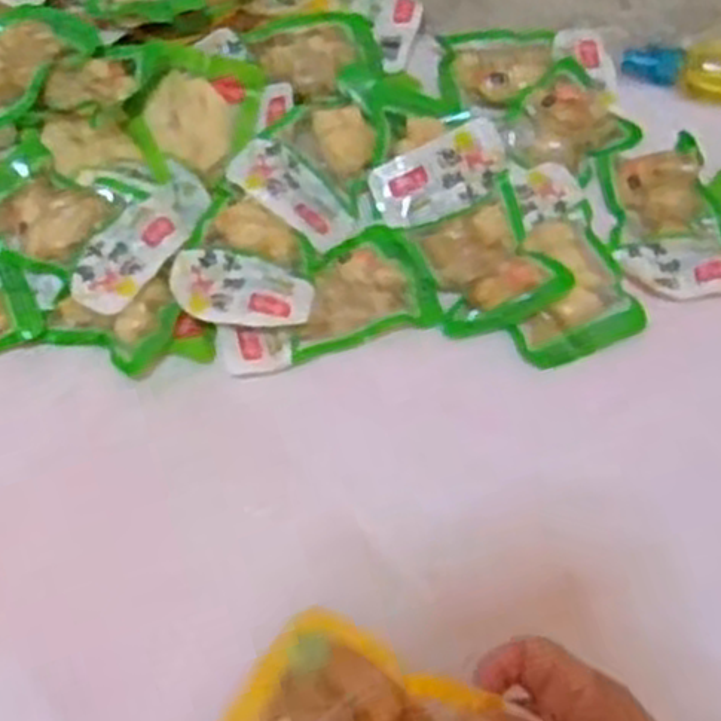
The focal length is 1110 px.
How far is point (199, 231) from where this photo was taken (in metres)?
0.640

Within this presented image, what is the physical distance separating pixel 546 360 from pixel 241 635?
0.774ft

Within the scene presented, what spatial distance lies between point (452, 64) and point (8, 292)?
32.5 cm

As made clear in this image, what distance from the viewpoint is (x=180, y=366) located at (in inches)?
24.47

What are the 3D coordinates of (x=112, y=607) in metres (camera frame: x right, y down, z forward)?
(-0.121, 0.120, 0.535)

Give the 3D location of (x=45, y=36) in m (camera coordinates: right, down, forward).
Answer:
(-0.197, -0.202, 0.698)

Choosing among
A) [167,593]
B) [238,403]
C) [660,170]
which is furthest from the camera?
[660,170]

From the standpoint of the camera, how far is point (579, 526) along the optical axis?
57.9 centimetres

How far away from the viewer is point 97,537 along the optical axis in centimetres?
55.0

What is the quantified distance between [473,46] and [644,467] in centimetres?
31.6

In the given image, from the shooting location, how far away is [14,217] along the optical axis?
644 mm

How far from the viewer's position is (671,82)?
2.502 feet

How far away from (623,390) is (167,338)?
0.257 meters

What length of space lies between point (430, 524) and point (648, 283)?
0.202 metres

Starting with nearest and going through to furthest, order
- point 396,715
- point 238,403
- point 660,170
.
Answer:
point 396,715
point 238,403
point 660,170

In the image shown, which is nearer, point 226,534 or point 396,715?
point 396,715

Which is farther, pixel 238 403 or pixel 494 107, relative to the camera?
pixel 494 107

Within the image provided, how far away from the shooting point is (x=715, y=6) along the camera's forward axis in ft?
2.455

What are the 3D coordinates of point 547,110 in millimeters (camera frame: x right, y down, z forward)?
(118, -158, 717)

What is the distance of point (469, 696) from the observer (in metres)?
0.463

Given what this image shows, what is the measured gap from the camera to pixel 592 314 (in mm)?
642

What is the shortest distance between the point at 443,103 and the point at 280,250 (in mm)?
177

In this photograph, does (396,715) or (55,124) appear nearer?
(396,715)
